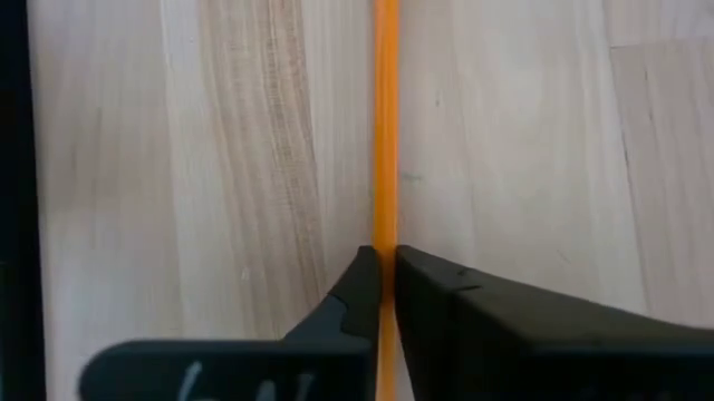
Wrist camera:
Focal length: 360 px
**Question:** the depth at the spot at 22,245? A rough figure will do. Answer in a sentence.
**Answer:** In camera coordinates, the spot at 22,245 has a depth of 10 centimetres.

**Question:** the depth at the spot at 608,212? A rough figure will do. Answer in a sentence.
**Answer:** In camera coordinates, the spot at 608,212 has a depth of 9 centimetres.

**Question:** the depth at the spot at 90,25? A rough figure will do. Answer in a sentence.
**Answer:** In camera coordinates, the spot at 90,25 has a depth of 10 centimetres.

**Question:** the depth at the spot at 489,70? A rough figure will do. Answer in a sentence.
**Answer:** In camera coordinates, the spot at 489,70 has a depth of 10 centimetres.

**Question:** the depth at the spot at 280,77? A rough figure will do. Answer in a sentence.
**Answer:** In camera coordinates, the spot at 280,77 has a depth of 10 centimetres.

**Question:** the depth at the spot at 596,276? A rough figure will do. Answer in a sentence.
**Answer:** In camera coordinates, the spot at 596,276 has a depth of 9 centimetres.

